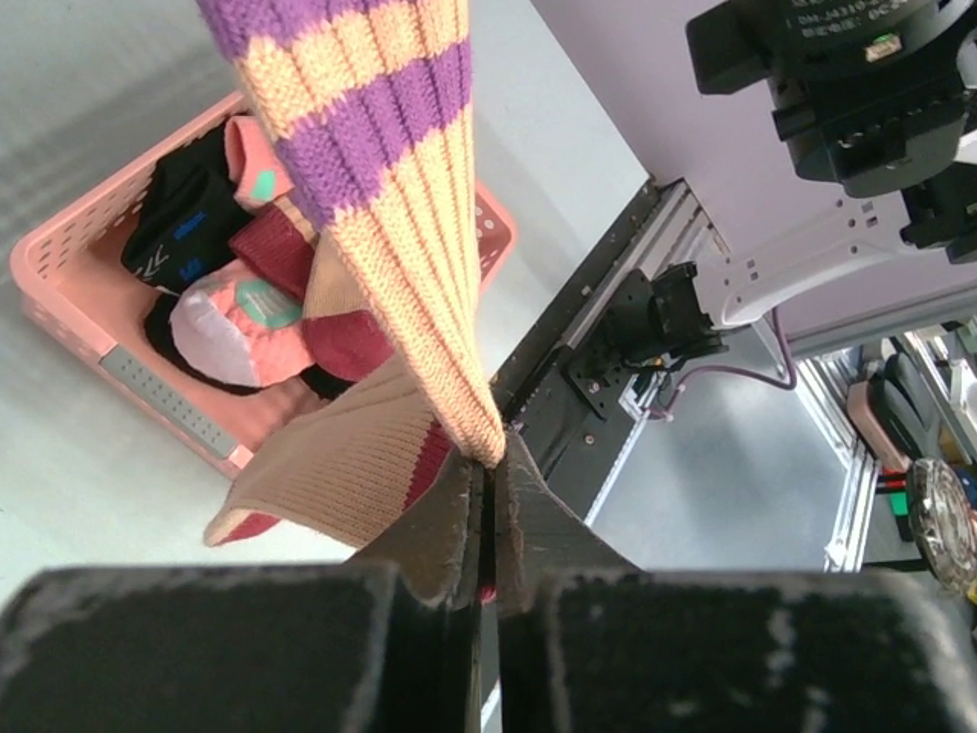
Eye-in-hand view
### If the pink basket at pixel 83,271 were slid sideways to the nearer side edge of the photo, which edge would it reach, right or left?
Left

### Does a rightward nudge carry the sock at pixel 235,332 away from the centre or toward the centre of the image?
Toward the centre

### Would the sock at pixel 235,332 survive a crop that discards the left half of the image?
No

